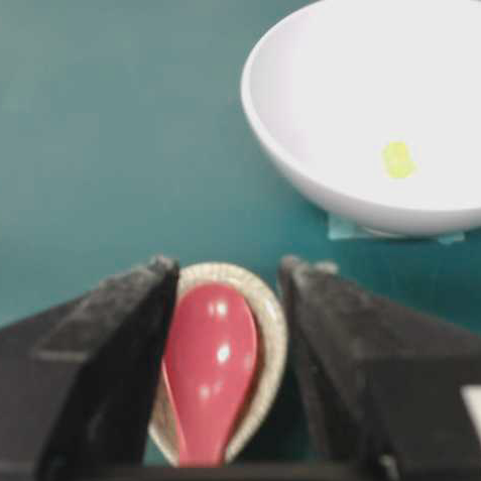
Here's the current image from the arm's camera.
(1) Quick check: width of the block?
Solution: 14 millimeters
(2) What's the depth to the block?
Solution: 326 millimeters
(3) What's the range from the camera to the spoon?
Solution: 259 millimeters
